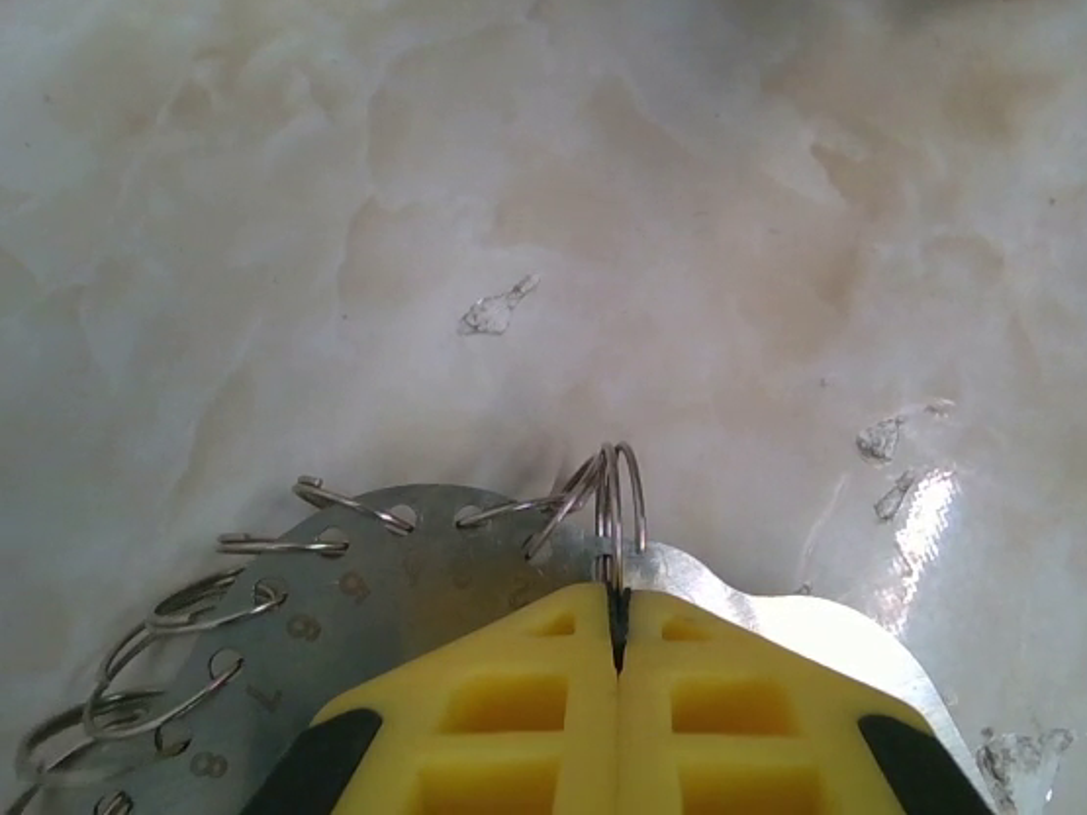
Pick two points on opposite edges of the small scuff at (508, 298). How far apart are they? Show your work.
Actual size: about 1.5 cm
Edge pixels: (473, 334), (532, 275)
Size in pixels = sqrt((532 - 473)^2 + (334 - 275)^2) = 83 px
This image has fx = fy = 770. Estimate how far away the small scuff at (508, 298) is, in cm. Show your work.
Depth = focal length * actual size / size in pixels = 770 * 1.5 / 83 = 13.9 cm
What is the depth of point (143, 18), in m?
0.14
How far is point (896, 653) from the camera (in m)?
0.12
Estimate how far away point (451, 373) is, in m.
0.13
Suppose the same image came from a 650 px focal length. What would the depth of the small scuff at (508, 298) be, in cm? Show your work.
Depth = focal length * actual size / size in pixels = 650 * 1.5 / 83 = 11.7 cm
